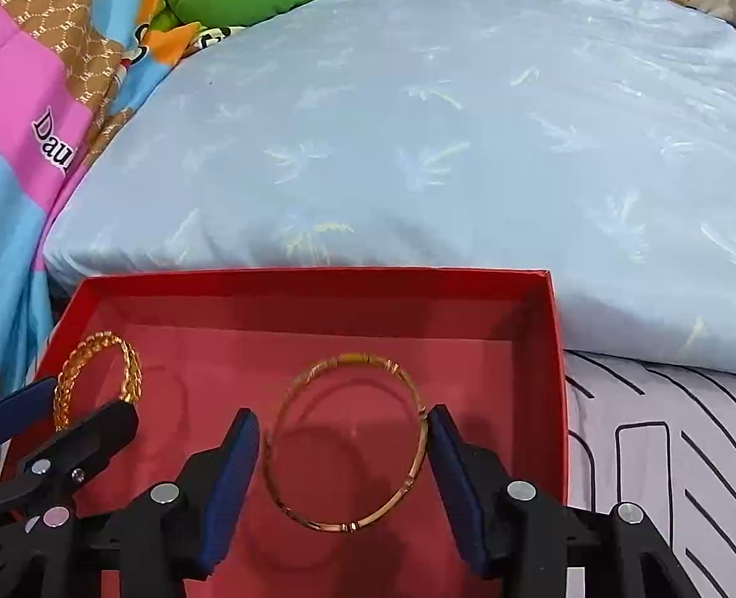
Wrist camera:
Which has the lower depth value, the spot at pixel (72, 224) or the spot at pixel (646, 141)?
the spot at pixel (646, 141)
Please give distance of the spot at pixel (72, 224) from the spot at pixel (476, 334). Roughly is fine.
317 mm
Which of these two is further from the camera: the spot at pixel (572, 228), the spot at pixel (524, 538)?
the spot at pixel (572, 228)
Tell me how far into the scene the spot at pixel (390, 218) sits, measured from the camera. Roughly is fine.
179 mm
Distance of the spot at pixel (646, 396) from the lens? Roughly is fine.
135 mm
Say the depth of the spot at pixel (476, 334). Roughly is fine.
164 mm
